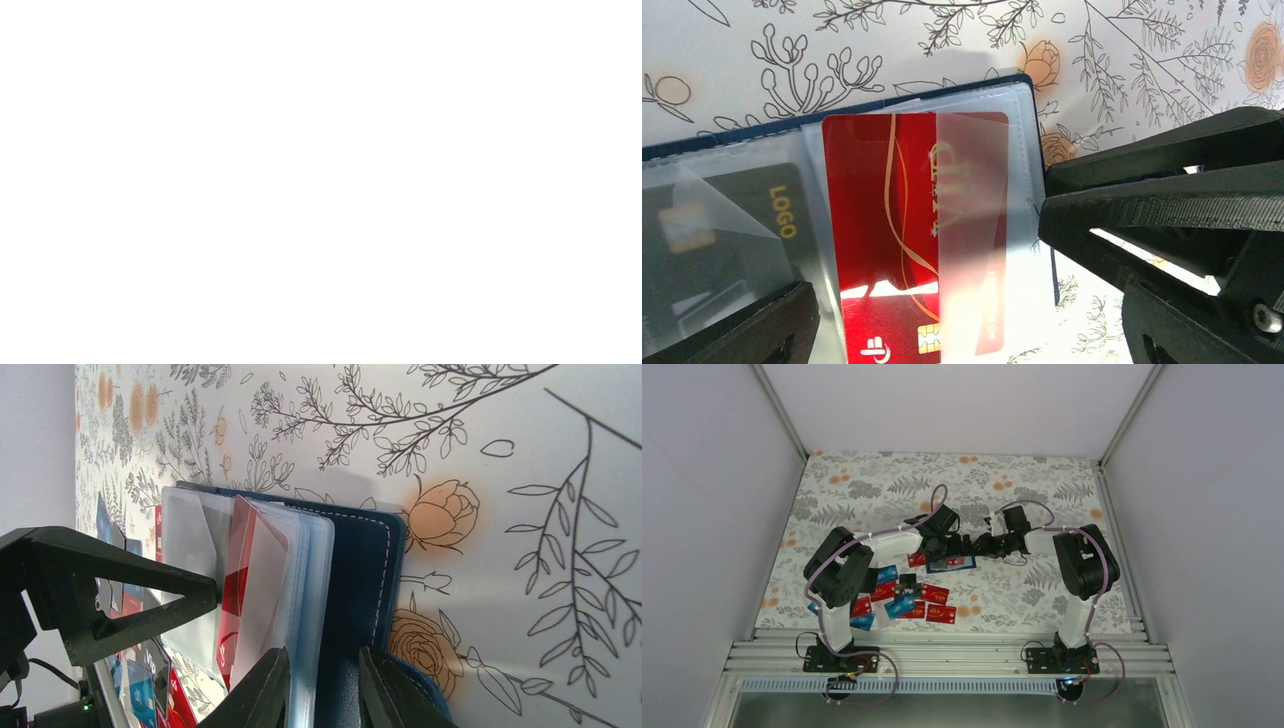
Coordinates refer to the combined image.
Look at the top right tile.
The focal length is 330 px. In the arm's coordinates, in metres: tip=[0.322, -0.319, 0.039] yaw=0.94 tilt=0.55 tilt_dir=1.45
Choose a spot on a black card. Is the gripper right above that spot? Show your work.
Black card: pixel (725, 242)
Going straight down, the gripper lands at: (946, 276)
Gap right in the image ≈ -0.061 m
Gap up in the image ≈ 0.020 m
Image right, in the arm's axes = (cos(yaw), sin(yaw)) = (cos(0.94), sin(0.94)) = (0.590, 0.808)
Image up, in the arm's axes = (-sin(yaw), cos(yaw)) = (-0.808, 0.590)
Move = gap right × image right + gap up × image up = -0.061 × (0.590, 0.808) + 0.020 × (-0.808, 0.590) = (-0.052, -0.037) m
Target = tip + move = (0.322, -0.319) + (-0.052, -0.037) = (0.270, -0.356) m
Length of the move = √((-0.052)² + (-0.037)²) = 0.064 m
Lined up (within 0.02 m)? 0.064 ≥ 0.02, so no
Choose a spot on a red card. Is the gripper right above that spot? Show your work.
Red card: pixel (899, 228)
Going straight down, the gripper lands at: (946, 276)
Gap right in the image ≈ -0.015 m
Gap up in the image ≈ 0.020 m
Image right, in the arm's axes = (cos(yaw), sin(yaw)) = (cos(0.94), sin(0.94)) = (0.590, 0.808)
Image up, in the arm's axes = (-sin(yaw), cos(yaw)) = (-0.808, 0.590)
Move = gap right × image right + gap up × image up = -0.015 × (0.590, 0.808) + 0.020 × (-0.808, 0.590) = (-0.025, 0.000) m
Target = tip + move = (0.322, -0.319) + (-0.025, 0.000) = (0.297, -0.319) m
Length of the move = √((-0.025)² + 0.000²) = 0.025 m
Lined up (within 0.02 m)? 0.025 ≥ 0.02, so no
